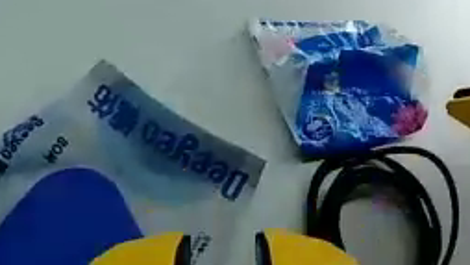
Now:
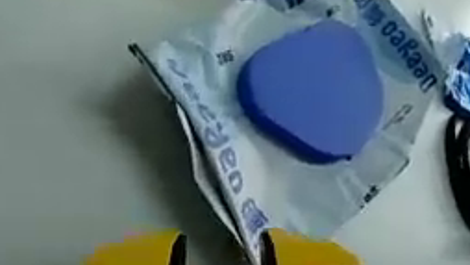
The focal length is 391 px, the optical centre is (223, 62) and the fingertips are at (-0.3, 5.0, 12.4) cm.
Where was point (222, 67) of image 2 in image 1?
out of view
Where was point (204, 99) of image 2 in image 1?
out of view
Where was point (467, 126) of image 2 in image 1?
[347, 171]
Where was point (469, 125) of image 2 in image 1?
[351, 166]
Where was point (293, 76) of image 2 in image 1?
out of view
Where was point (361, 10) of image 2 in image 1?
[106, 118]
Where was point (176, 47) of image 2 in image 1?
out of view
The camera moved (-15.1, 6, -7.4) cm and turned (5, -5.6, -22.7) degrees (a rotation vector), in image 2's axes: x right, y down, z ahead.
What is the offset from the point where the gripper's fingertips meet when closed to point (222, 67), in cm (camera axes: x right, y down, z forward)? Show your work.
Match in image 1: out of view, so can't triangulate
Depth by eye: about 18.2 cm
Right of the camera = (x - centre x) * depth / focal length = (222 - 223) * 18.2 / 391 = 0.0 cm
Down from the camera = (y - centre y) * depth / focal length = (67 - 62) * 18.2 / 391 = 0.2 cm
From the fingertips = (right, down, depth) - fingertips = (0.0, 0.2, 18.2) - (-0.3, 5.0, 12.4) = (0.3, -4.8, 5.8) cm
Between the fingers? no
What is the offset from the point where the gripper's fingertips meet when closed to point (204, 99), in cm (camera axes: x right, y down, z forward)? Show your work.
Match in image 1: out of view, so can't triangulate
Depth by eye: about 16.0 cm
Right of the camera = (x - centre x) * depth / focal length = (204 - 223) * 16.0 / 391 = -0.8 cm
Down from the camera = (y - centre y) * depth / focal length = (99 - 62) * 16.0 / 391 = 1.5 cm
From the fingertips = (right, down, depth) - fingertips = (-0.8, 1.5, 16.0) - (-0.3, 5.0, 12.4) = (-0.5, -3.5, 3.6) cm
Between the fingers? no
